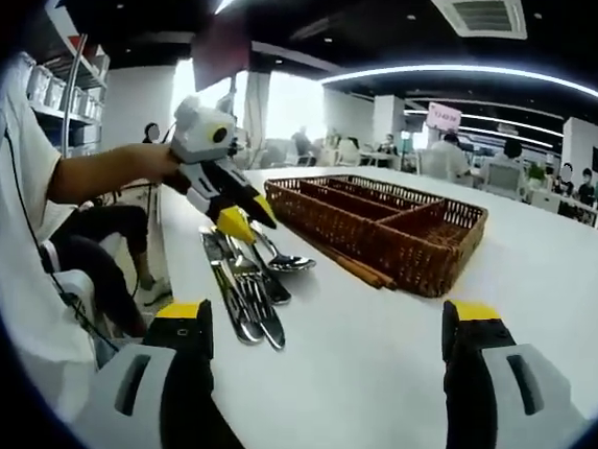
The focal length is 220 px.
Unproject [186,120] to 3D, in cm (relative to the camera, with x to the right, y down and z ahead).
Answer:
(-12.7, -11.0, 20.1)

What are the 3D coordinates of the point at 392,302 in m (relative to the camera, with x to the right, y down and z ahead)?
(0.083, 0.072, 0.179)

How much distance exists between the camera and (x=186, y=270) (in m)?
0.21

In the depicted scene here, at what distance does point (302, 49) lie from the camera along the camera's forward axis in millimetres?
3148

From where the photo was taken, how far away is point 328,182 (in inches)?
19.78

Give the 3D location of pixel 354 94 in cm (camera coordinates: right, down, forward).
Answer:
(130.0, -318.2, 463.0)

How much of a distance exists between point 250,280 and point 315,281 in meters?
0.06

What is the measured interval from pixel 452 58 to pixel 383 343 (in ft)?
12.73

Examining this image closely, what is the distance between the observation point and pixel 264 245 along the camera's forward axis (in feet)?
0.91

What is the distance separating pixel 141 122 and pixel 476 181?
4.89m

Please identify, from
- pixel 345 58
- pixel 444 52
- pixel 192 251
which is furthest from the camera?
pixel 345 58

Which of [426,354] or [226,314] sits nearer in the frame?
[426,354]

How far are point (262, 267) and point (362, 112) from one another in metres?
5.67

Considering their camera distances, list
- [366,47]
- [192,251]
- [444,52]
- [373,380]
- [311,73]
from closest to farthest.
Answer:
[373,380]
[192,251]
[444,52]
[366,47]
[311,73]

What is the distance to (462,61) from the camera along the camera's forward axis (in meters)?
1.92

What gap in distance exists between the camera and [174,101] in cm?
298.0

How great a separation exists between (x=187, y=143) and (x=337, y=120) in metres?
5.10

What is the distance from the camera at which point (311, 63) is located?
3.52m

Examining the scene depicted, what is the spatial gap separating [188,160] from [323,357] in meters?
0.24

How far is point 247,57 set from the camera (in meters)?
0.63

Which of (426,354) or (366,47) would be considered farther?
(366,47)

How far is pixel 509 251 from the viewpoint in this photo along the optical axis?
0.25 metres

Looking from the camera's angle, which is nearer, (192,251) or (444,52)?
(192,251)
